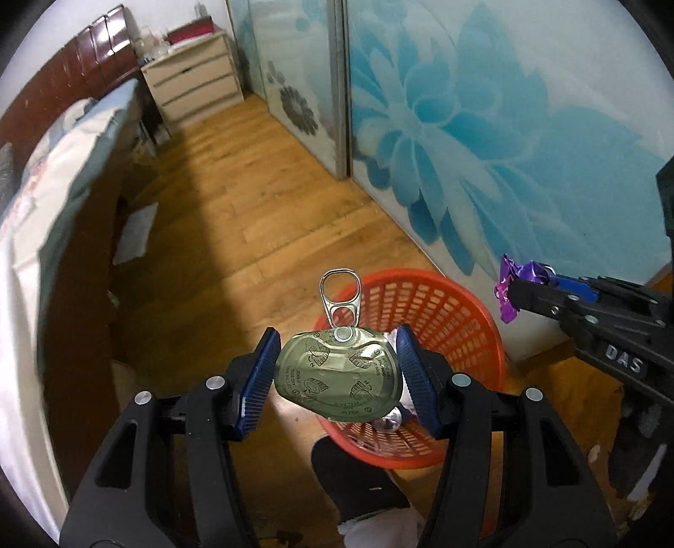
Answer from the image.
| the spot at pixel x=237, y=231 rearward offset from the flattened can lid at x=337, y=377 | 63.0 centimeters |
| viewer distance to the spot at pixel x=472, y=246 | 46.4 centimeters |
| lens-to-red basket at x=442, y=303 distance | 37.5 centimeters |
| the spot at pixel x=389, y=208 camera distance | 69.7 centimeters |
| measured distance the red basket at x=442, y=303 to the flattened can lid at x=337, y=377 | 32.2 centimeters |
